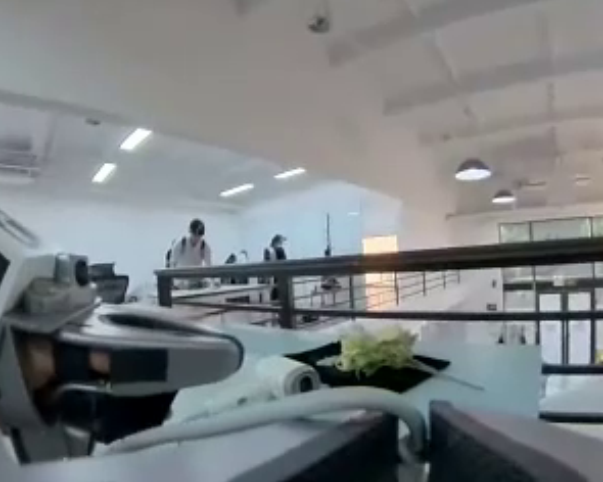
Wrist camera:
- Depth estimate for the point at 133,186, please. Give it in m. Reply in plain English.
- Around 6.30 m.
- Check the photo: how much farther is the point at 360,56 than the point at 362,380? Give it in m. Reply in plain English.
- Around 3.05 m, I think.
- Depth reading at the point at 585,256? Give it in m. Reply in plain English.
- It's 0.62 m away.
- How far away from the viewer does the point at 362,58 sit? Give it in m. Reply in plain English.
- Looks like 3.65 m.
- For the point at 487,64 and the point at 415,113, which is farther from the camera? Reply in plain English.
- That would be the point at 415,113.
